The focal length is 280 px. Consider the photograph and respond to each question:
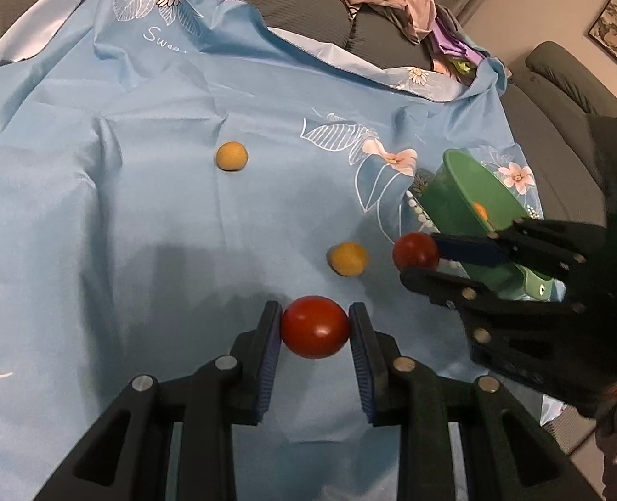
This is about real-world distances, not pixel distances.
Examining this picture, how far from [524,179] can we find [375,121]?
0.494 m

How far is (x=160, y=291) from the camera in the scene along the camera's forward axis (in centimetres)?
14.4

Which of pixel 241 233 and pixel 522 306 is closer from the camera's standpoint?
pixel 522 306

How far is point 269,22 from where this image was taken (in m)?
0.377

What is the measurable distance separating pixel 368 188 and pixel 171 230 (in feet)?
0.630

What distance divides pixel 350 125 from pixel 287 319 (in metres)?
0.265

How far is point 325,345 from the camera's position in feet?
0.345

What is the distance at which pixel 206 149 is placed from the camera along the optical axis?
0.701 ft

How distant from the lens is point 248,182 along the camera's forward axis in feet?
0.738

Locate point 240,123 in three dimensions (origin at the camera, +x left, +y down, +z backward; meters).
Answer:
(0.061, -0.111, -0.226)

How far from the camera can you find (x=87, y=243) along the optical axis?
111 mm

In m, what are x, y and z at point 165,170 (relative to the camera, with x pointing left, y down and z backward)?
(0.112, -0.061, -0.193)

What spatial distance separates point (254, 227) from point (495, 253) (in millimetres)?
164

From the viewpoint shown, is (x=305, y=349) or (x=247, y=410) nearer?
(x=247, y=410)

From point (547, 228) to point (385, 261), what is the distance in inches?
5.46

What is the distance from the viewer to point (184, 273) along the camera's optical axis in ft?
0.517

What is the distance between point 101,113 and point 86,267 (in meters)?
0.145

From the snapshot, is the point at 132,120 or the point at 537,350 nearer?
the point at 537,350

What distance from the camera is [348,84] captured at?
19.32 inches

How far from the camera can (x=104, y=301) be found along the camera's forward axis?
11.7 cm

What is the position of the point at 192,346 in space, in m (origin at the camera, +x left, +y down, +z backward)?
(0.062, 0.052, -0.136)

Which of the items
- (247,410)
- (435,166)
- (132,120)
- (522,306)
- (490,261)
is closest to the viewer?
(247,410)

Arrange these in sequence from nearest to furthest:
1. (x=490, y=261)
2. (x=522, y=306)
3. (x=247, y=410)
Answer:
(x=247, y=410) < (x=522, y=306) < (x=490, y=261)
